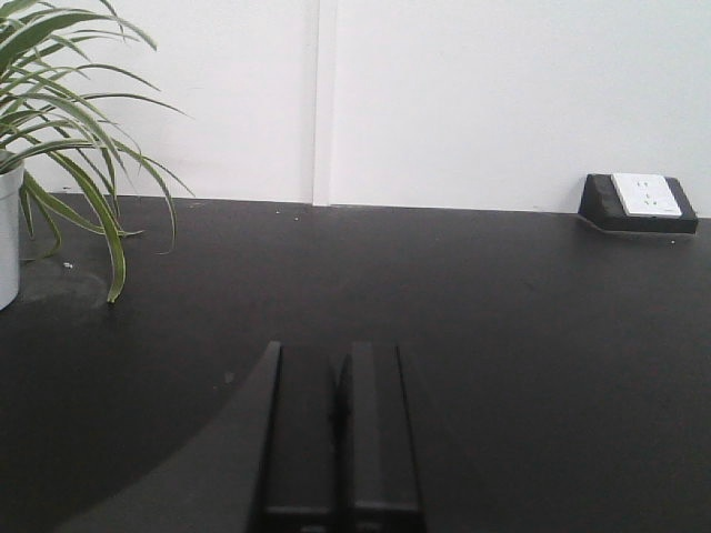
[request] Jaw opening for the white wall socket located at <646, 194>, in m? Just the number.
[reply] 0.089
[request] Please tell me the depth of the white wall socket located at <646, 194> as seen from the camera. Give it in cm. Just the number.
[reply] 86.1
